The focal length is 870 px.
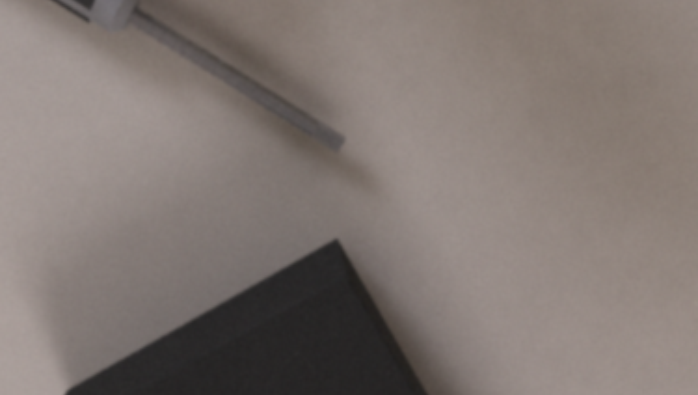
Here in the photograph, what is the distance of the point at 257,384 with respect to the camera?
249 mm

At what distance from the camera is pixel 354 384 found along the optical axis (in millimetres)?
251

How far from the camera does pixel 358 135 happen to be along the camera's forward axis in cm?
28.6

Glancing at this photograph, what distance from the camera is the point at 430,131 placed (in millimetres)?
288

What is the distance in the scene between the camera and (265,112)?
0.28m
